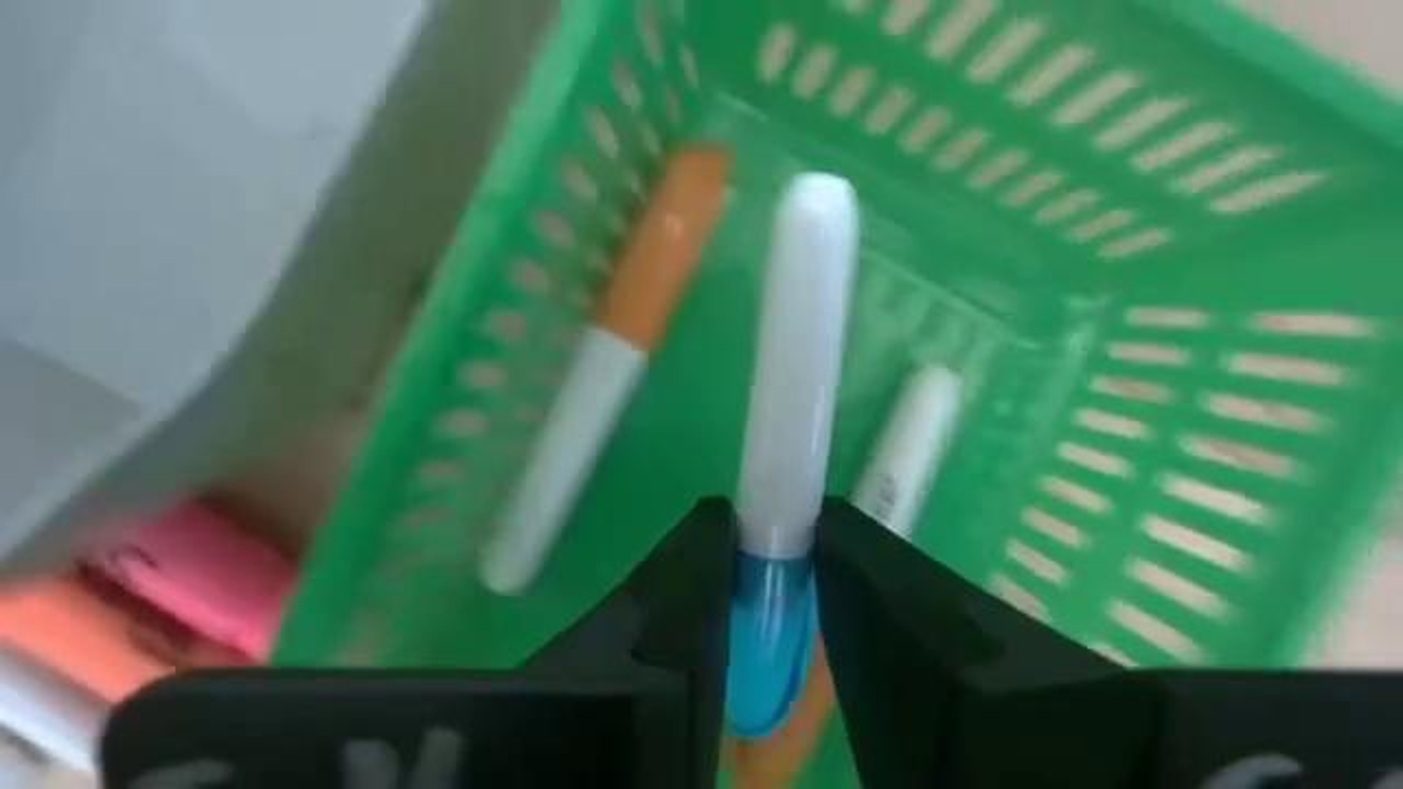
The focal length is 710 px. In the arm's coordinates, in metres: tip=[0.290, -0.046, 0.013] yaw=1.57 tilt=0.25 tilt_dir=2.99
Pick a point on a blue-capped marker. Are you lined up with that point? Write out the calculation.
Blue-capped marker: at (792, 375)
Going straight down, the gripper lands at: (773, 520)
Offset right in the image ~ 0.000 m
Offset up in the image ~ 0.023 m
Image right, in the arm's axes = (cos(yaw), sin(yaw)) = (cos(1.57), sin(1.57)) = (0.001, 1.000)
Image up, in the arm's axes = (-sin(yaw), cos(yaw)) = (-1.000, 0.001)
Move = offset right * image right + offset up * image up = 0.000 * (0.001, 1.000) + 0.023 * (-1.000, 0.001) = (-0.023, 0.000) m
Goal = tip + move = (0.290, -0.046) + (-0.023, 0.000) = (0.267, -0.046) m
Distance to move = sqrt((-0.023)**2 + 0.000**2) = 0.023 m
Lined up (within 0.02 m)? 0.023 >= 0.02, so no
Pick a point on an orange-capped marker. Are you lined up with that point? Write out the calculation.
Orange-capped marker: at (603, 375)
Going straight down, the gripper lands at: (773, 520)
Offset right in the image ~ -0.027 m
Offset up in the image ~ 0.021 m
Image right, in the arm's axes = (cos(yaw), sin(yaw)) = (cos(1.57), sin(1.57)) = (0.001, 1.000)
Image up, in the arm's axes = (-sin(yaw), cos(yaw)) = (-1.000, 0.001)
Move = offset right * image right + offset up * image up = -0.027 * (0.001, 1.000) + 0.021 * (-1.000, 0.001) = (-0.021, -0.027) m
Goal = tip + move = (0.290, -0.046) + (-0.021, -0.027) = (0.269, -0.073) m
Distance to move = sqrt((-0.021)**2 + (-0.027)**2) = 0.034 m
Lined up (within 0.02 m)? 0.034 >= 0.02, so no
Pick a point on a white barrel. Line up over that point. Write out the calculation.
White barrel: at (799, 307)
Going straight down, the gripper lands at: (773, 520)
Offset right in the image ~ 0.000 m
Offset up in the image ~ 0.032 m
Image right, in the arm's axes = (cos(yaw), sin(yaw)) = (cos(1.57), sin(1.57)) = (0.001, 1.000)
Image up, in the arm's axes = (-sin(yaw), cos(yaw)) = (-1.000, 0.001)
Move = offset right * image right + offset up * image up = 0.000 * (0.001, 1.000) + 0.032 * (-1.000, 0.001) = (-0.032, 0.000) m
Goal = tip + move = (0.290, -0.046) + (-0.032, 0.000) = (0.258, -0.046) m
Distance to move = sqrt((-0.032)**2 + 0.000**2) = 0.032 m
Lined up already (within 0.02 m)? 0.032 >= 0.02, so no
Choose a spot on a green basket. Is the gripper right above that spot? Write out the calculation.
Green basket: at (1031, 286)
Going straight down, the gripper lands at: (773, 520)
Offset right in the image ~ 0.052 m
Offset up in the image ~ 0.037 m
Image right, in the arm's axes = (cos(yaw), sin(yaw)) = (cos(1.57), sin(1.57)) = (0.001, 1.000)
Image up, in the arm's axes = (-sin(yaw), cos(yaw)) = (-1.000, 0.001)
Move = offset right * image right + offset up * image up = 0.052 * (0.001, 1.000) + 0.037 * (-1.000, 0.001) = (-0.037, 0.052) m
Goal = tip + move = (0.290, -0.046) + (-0.037, 0.052) = (0.253, 0.006) m
Distance to move = sqrt((-0.037)**2 + 0.052**2) = 0.064 m
Lined up (within 0.02 m)? 0.064 >= 0.02, so no
